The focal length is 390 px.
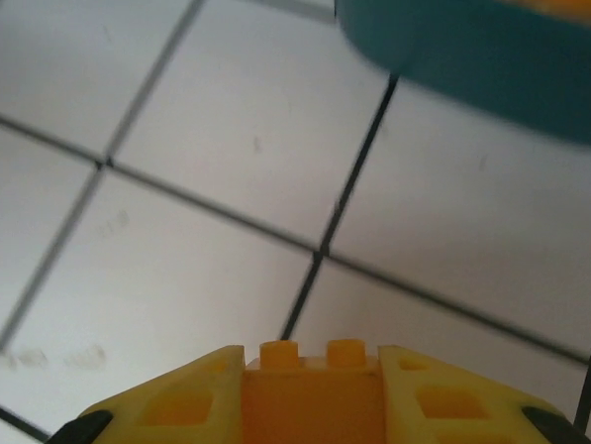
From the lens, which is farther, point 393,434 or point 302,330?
point 302,330

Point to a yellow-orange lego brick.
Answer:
(305, 399)

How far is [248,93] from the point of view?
0.168 metres

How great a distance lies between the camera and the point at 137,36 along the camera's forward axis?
18.2 cm

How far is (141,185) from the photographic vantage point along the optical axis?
162mm

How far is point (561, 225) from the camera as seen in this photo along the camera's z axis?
0.140 meters

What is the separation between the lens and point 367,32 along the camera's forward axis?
135 millimetres

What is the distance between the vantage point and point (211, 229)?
15.4cm

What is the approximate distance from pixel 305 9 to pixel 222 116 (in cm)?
6.3

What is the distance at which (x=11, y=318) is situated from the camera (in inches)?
6.04

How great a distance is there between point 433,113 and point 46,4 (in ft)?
0.627

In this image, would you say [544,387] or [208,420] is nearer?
[208,420]

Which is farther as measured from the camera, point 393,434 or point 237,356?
point 237,356

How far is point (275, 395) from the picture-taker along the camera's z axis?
88 mm

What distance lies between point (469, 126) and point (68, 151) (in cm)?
16.8

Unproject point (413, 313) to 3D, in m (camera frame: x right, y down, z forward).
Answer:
(0.042, 0.033, 0.138)

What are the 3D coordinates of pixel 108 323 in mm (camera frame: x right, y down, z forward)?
(-71, 39, 149)

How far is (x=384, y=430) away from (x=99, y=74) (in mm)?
183
